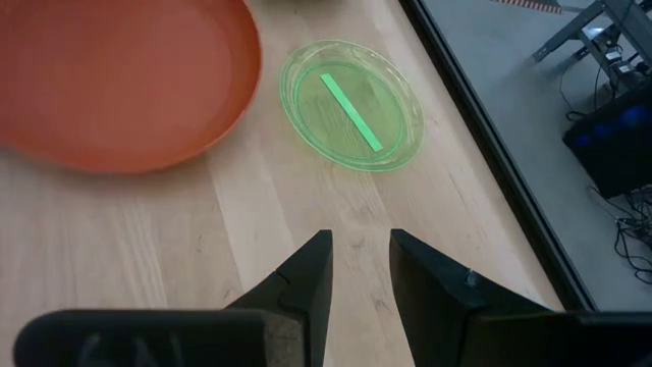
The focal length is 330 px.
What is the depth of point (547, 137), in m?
2.01
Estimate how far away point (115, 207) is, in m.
0.22
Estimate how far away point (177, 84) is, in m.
0.28
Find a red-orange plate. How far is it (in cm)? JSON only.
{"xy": [129, 72], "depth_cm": 26.5}
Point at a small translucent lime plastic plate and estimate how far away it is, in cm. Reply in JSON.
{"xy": [351, 106], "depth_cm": 33.9}
